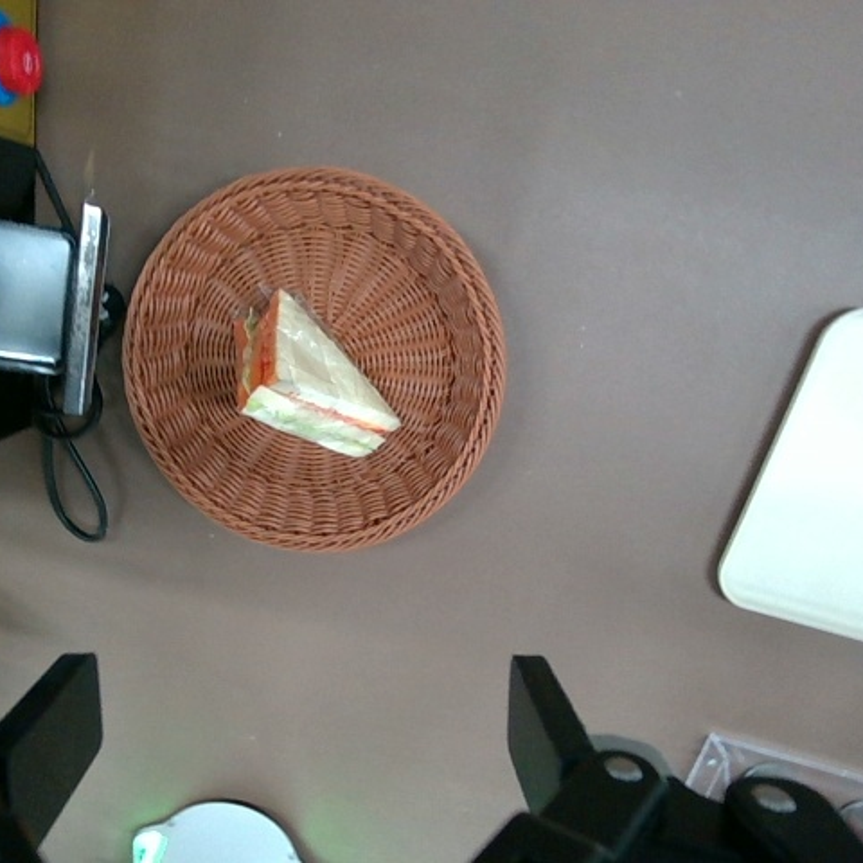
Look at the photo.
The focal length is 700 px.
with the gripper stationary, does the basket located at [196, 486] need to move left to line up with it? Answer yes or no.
no

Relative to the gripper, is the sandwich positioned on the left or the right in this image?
left

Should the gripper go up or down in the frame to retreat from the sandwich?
down

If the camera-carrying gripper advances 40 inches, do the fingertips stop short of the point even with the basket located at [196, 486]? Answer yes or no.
no

